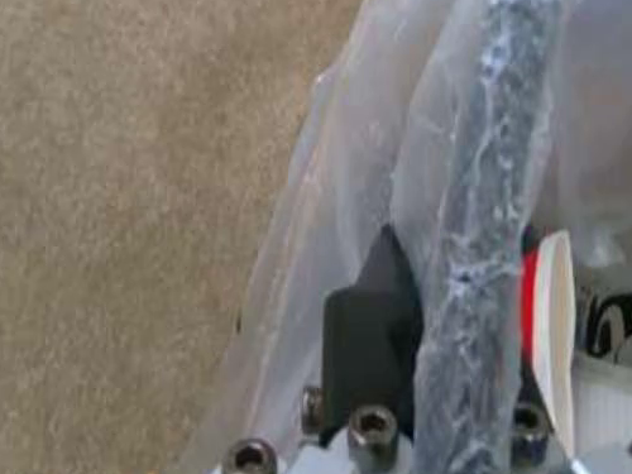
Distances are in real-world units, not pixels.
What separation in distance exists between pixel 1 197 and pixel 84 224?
0.056m

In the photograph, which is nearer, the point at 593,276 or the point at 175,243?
the point at 593,276

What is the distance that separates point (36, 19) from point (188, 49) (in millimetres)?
119

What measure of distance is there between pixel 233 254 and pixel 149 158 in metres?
0.086

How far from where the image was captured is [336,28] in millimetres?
615

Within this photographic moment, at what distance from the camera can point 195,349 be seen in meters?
0.452

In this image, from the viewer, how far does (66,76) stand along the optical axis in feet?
1.630

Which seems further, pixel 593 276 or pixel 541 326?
pixel 593 276

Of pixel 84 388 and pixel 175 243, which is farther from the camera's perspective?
pixel 175 243

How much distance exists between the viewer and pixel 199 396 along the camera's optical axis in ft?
1.445

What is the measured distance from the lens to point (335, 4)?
623 mm

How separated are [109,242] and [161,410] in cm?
10.3

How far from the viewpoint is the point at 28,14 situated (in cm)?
50.5

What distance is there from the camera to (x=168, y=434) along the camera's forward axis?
16.70 inches

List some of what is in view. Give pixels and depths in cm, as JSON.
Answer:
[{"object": "red-and-white cup", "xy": [545, 307], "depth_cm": 23.6}]

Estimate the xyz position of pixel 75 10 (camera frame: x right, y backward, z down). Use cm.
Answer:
(-19.6, -52.0, -13.8)

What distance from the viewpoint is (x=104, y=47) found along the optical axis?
517 millimetres

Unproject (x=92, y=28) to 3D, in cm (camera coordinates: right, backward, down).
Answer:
(-18.1, -52.0, -12.7)
